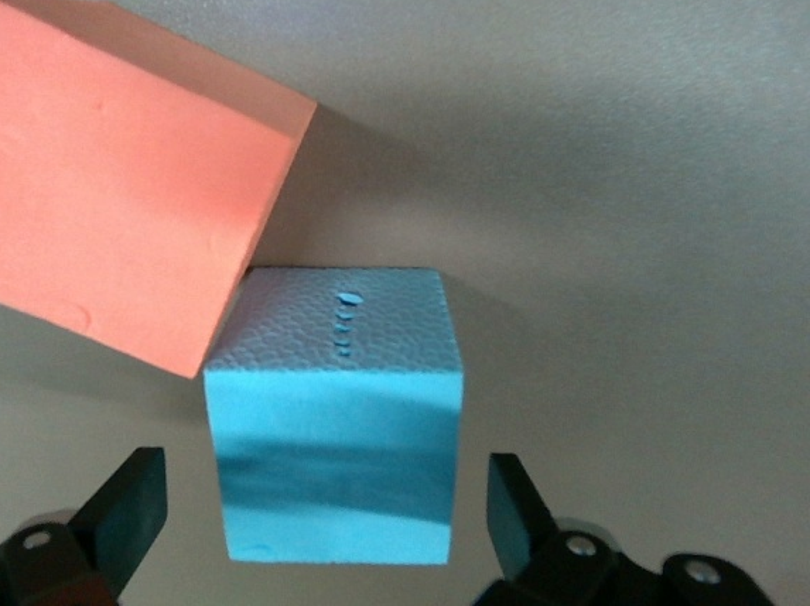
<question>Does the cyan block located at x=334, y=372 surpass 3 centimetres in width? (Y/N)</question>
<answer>Y</answer>
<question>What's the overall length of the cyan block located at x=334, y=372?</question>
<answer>about 8.3 centimetres</answer>
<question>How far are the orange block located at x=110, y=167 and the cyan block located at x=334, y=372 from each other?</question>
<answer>about 6.3 centimetres</answer>
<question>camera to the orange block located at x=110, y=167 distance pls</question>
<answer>about 10.4 centimetres</answer>
